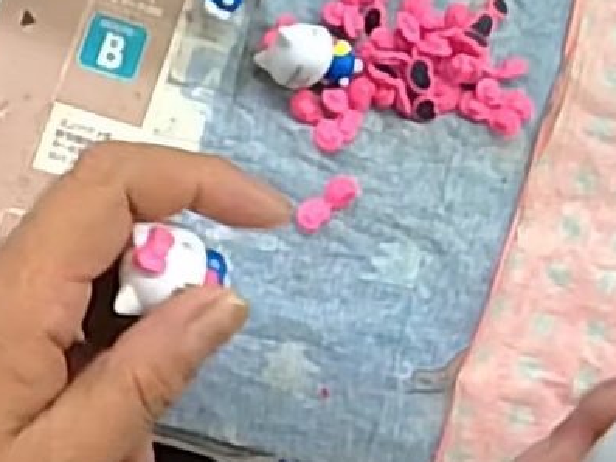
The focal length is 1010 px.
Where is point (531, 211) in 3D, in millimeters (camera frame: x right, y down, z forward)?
(84, -7, 370)

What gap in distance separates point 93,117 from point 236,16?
6.2 centimetres

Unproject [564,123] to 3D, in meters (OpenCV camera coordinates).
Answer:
(0.097, -0.041, 0.372)

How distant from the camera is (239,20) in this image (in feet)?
1.201

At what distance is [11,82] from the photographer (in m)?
0.359

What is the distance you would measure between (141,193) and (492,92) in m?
0.160

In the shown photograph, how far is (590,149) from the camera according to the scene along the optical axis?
374mm

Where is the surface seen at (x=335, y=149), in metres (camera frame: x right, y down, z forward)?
(0.011, -0.029, 0.361)

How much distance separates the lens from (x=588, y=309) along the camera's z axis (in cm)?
36.9

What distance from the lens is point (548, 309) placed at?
0.368 m

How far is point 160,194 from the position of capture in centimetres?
26.0

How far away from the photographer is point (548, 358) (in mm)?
366

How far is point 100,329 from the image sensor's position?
0.269m

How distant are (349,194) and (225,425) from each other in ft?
0.298

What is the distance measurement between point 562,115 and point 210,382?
16.2 centimetres

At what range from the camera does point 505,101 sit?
0.368 metres

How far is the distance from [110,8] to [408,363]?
165mm
